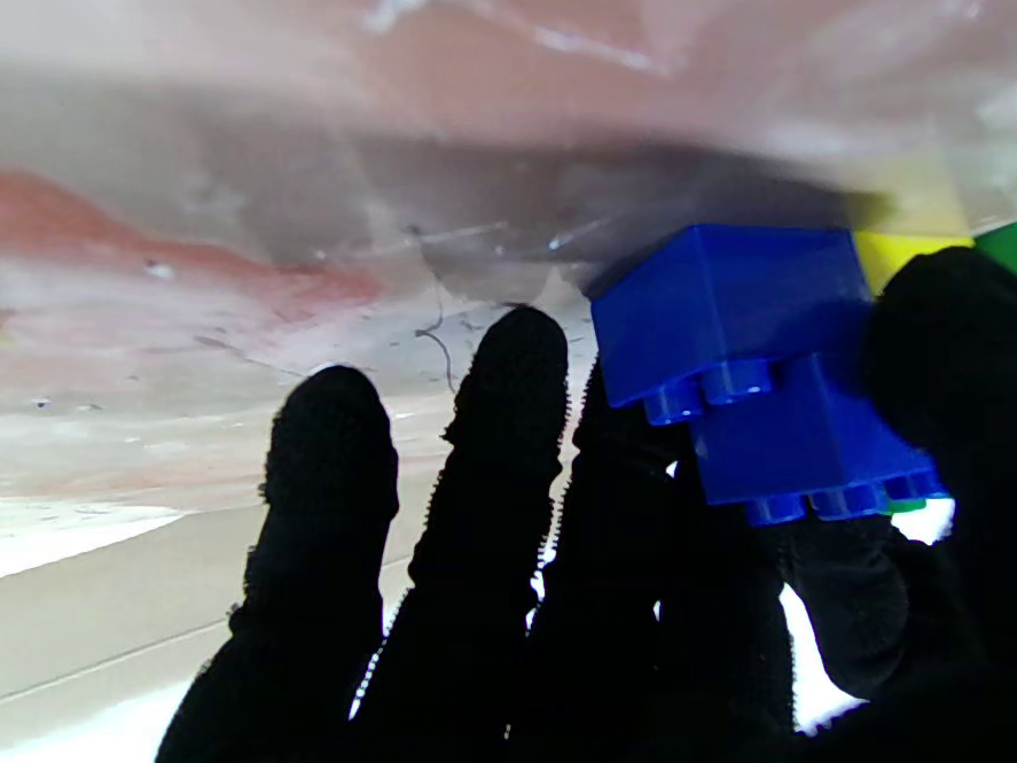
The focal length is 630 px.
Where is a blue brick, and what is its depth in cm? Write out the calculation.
Position in the image: (732, 301)
Edges: (697, 225), (802, 515)
Apparent span = sqrt((802 - 697)^2 + (515 - 225)^2) = 308 px
Real span: about 4.3 cm
Depth = focal length * real span / apparent span = 630 * 4.3 / 308 = 8.8 cm
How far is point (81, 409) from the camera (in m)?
0.12
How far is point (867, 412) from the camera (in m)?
0.08
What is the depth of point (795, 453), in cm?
8.3
